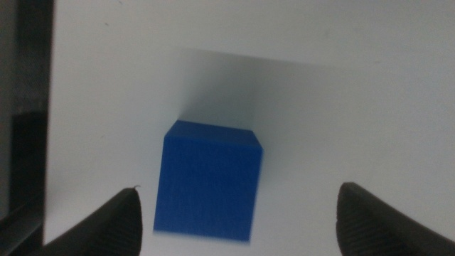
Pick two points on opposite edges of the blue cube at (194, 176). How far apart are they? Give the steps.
Actual size ≈ 5.2 cm
Opposite edges: (160, 172), (258, 184)
Size in pixels = sqrt((258 - 160)^2 + (184 - 172)^2) = 99 px
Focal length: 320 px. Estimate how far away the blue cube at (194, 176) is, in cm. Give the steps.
Depth = focal length * actual size / size in pixels = 320 * 5.2 / 99 = 16.8 cm
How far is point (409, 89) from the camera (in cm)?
20.9
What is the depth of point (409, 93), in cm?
20.9
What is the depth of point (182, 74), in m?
0.20
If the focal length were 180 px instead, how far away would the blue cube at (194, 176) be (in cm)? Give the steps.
Depth = focal length * actual size / size in pixels = 180 * 5.2 / 99 = 9.5 cm
